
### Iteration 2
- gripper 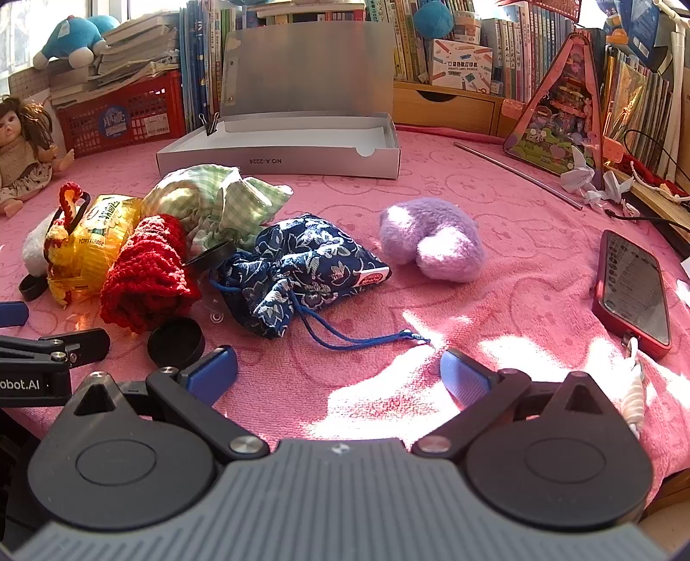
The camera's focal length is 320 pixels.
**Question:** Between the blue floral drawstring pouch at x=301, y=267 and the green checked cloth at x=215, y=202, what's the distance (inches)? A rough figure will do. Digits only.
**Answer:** 3

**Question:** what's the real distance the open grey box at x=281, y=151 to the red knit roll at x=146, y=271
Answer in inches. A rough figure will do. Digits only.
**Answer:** 9

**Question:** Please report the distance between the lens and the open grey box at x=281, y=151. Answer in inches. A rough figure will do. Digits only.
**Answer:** 13

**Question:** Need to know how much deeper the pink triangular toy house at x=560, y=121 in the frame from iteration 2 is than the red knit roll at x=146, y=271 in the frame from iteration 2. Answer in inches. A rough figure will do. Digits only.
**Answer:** 9


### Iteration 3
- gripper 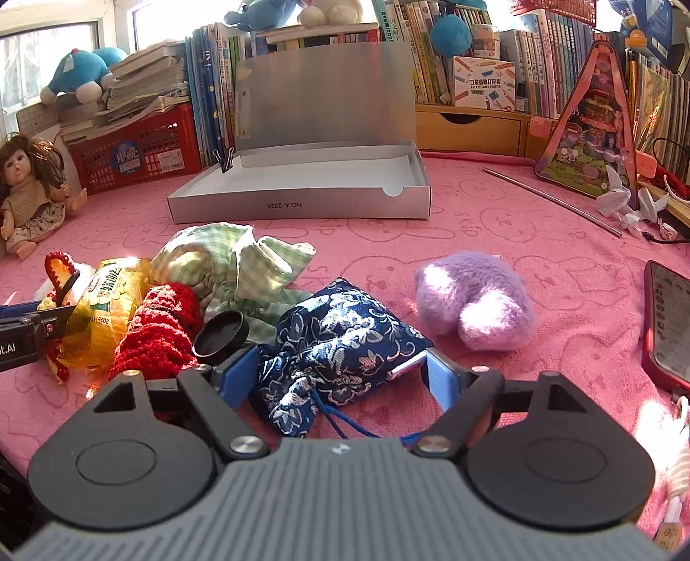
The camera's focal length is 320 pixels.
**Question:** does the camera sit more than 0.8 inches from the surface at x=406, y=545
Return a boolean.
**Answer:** True

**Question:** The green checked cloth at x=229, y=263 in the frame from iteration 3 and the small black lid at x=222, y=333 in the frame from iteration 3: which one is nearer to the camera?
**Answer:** small black lid


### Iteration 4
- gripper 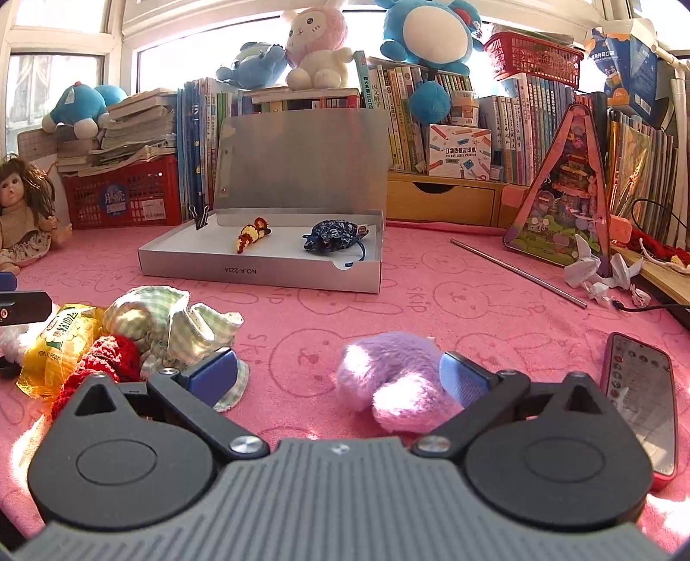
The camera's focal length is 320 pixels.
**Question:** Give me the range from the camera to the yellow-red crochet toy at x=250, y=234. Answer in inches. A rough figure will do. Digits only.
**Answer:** 18


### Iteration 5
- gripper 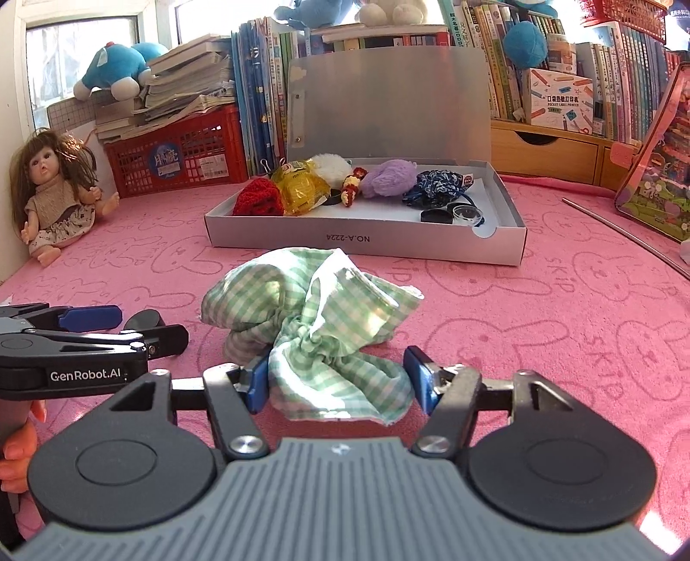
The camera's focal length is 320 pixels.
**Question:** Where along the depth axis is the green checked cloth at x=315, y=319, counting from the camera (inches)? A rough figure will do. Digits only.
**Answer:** 5

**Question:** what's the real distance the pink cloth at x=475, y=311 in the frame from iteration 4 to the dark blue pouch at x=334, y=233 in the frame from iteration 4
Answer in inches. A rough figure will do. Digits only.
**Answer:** 8

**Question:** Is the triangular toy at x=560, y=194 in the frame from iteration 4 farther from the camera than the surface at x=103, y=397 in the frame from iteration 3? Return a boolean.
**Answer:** True

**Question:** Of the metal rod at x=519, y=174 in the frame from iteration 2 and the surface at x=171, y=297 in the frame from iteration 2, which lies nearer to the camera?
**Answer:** surface at x=171, y=297 in the frame from iteration 2

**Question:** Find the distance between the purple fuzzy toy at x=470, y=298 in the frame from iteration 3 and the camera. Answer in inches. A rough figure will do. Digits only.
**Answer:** 7

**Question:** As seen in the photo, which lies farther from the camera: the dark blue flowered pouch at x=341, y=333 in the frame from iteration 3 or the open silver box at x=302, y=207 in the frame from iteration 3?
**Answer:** open silver box

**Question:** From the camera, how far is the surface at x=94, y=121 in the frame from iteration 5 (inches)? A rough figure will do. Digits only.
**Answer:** 21

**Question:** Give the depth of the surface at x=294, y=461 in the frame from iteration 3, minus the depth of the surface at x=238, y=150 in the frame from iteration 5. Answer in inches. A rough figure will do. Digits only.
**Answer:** -18

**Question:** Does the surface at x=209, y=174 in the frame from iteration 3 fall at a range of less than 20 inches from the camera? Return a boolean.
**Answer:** True

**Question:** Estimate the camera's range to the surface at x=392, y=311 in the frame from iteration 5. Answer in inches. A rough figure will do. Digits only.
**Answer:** 5

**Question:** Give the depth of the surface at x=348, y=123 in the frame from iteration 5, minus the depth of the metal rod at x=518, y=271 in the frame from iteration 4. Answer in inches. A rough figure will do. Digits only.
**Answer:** 3

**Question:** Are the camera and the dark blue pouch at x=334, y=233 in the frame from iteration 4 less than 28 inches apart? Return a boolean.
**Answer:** True

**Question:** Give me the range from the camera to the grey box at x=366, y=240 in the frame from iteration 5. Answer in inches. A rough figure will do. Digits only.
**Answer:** 10

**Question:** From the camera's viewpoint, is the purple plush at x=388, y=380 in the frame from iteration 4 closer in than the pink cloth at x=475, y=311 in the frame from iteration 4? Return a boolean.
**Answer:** True

